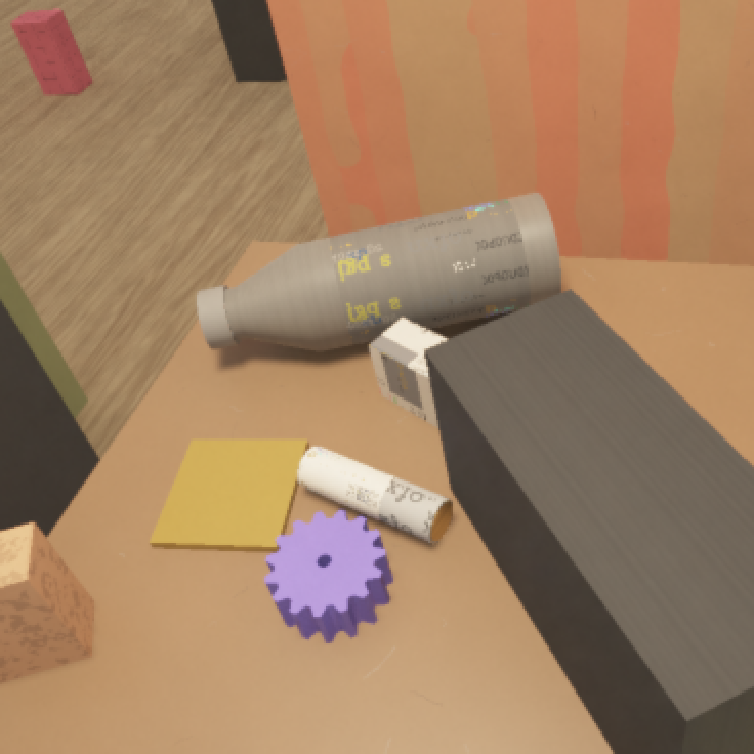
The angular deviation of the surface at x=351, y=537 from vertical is 89 deg.
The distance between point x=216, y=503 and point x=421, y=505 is 94 millimeters.
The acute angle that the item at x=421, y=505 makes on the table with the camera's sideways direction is 33 deg.
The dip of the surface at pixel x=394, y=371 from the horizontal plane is 89 deg.
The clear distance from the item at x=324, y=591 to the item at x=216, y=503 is 7 millimeters.
